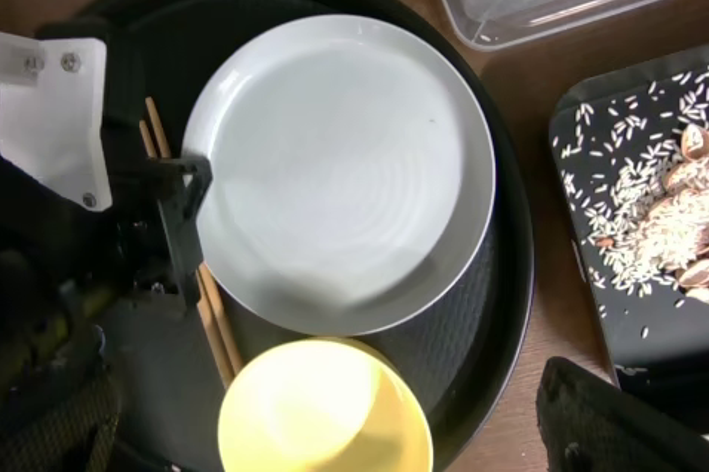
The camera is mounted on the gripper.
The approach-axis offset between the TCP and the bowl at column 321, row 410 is 5.9 inches.
